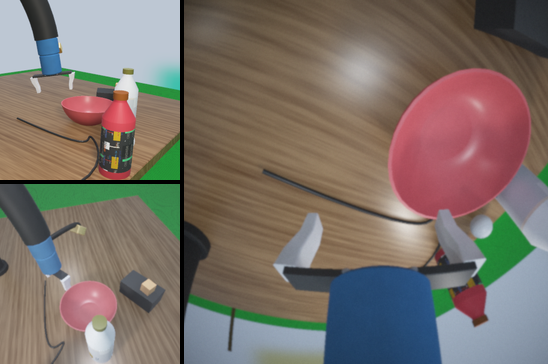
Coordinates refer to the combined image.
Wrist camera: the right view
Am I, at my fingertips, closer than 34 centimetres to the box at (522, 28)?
Yes
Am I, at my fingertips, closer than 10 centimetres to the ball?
No
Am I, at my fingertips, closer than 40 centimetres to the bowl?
Yes
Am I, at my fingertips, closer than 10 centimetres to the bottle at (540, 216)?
No
